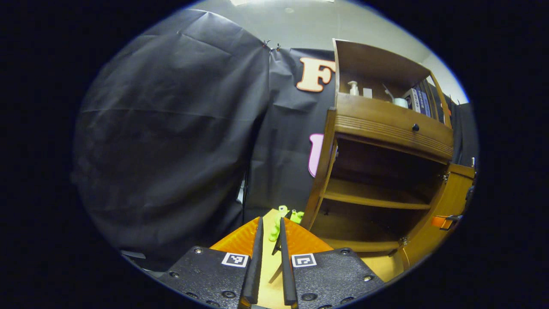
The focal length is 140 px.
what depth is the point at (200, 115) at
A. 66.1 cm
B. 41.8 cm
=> B. 41.8 cm
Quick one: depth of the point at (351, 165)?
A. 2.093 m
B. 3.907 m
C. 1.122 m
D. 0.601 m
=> D. 0.601 m
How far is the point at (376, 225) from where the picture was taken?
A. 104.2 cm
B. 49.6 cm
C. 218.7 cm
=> B. 49.6 cm
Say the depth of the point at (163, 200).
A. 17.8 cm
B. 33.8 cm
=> B. 33.8 cm
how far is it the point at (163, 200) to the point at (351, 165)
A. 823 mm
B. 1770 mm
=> A. 823 mm
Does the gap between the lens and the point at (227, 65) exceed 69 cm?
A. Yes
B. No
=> B. No
